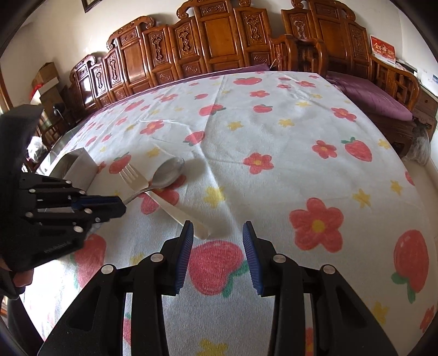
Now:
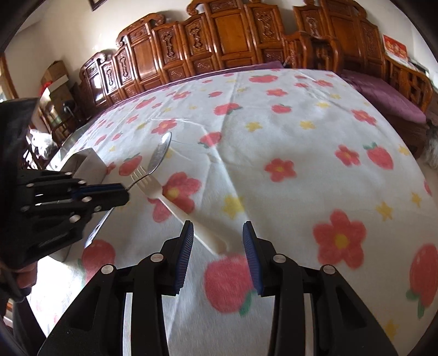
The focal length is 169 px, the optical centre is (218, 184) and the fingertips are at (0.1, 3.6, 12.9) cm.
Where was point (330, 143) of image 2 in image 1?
[307, 139]
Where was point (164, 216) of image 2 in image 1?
[152, 208]
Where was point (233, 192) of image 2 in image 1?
[214, 184]
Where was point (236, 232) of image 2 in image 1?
[218, 219]
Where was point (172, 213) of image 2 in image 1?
[159, 205]
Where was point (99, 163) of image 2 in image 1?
[90, 162]
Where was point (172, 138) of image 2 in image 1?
[160, 138]
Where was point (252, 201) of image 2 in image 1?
[232, 191]
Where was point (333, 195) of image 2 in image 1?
[309, 185]
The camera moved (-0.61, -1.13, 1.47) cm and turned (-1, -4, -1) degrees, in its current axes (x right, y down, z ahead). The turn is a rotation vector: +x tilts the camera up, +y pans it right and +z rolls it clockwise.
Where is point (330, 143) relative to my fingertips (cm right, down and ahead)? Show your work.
In image 1: (307, 139)
Lens distortion: too large to triangulate
Depth ≈ 17.9 cm
Right of the camera ≈ 14.5 cm
Down from the camera ≈ -5.3 cm
Offset = (right, down, depth) - fingertips = (14.5, -5.3, 17.9) - (0.1, 3.6, 12.9) = (14.4, -8.9, 5.0) cm
Between the fingers? no
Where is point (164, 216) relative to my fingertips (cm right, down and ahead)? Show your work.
In image 1: (152, 208)
Lens distortion: small
With the camera's turn undone = (152, 208) rotated by (1, 4, 1) degrees = (165, 203)
Parallax in y = 203 - 216 = -13 px
Pixels from centre = 203 - 184 = 19 px
Depth = (focal length * move down - pixels from centre * move ahead) / parallax = (169 * (-1.13) - 19 * 1.47) / (-13) = (-190.97 - 27.93) / (-13) = -218.9 / (-13) = 16.8 cm
Right of the camera ≈ -5.5 cm
Down from the camera ≈ 3.3 cm
Offset = (right, down, depth) - fingertips = (-5.5, 3.3, 16.8) - (0.1, 3.6, 12.9) = (-5.6, -0.3, 3.9) cm
Between the fingers? no
